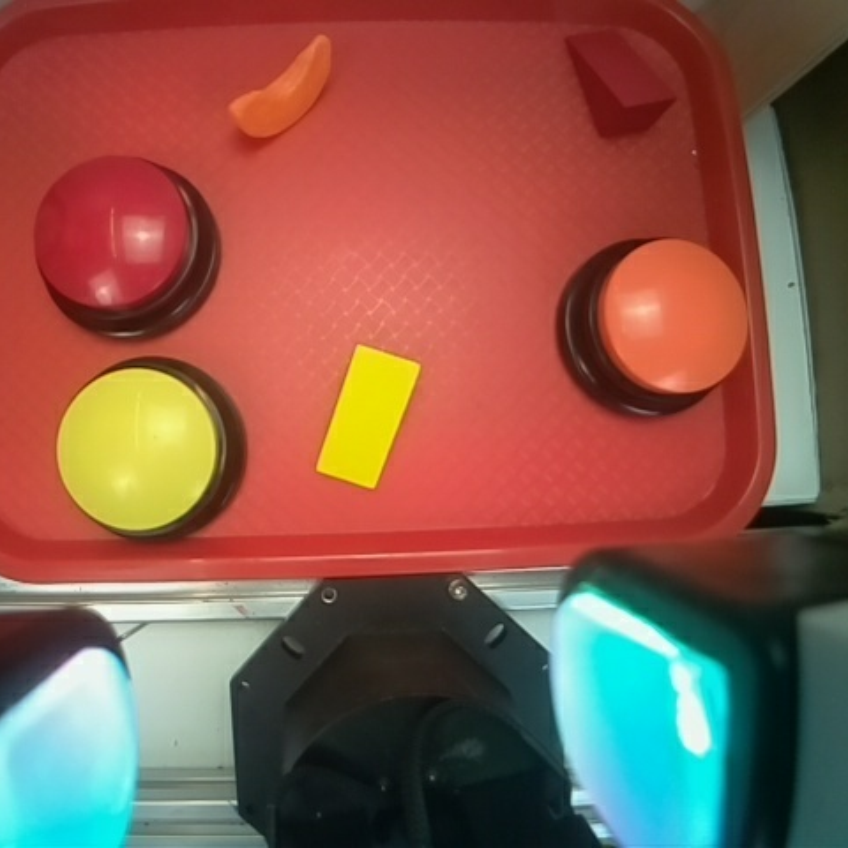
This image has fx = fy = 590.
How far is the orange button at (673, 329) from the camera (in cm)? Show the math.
True span ≈ 7.1 cm
Edges: (673, 239), (673, 393)
Apparent span = 393 - 239 = 154 px
Distance = focal length · true span / apparent span = 590 · 7.1 / 154 = 27.2 cm
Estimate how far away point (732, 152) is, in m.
0.292
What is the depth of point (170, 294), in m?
0.269
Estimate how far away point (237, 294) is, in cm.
28.9
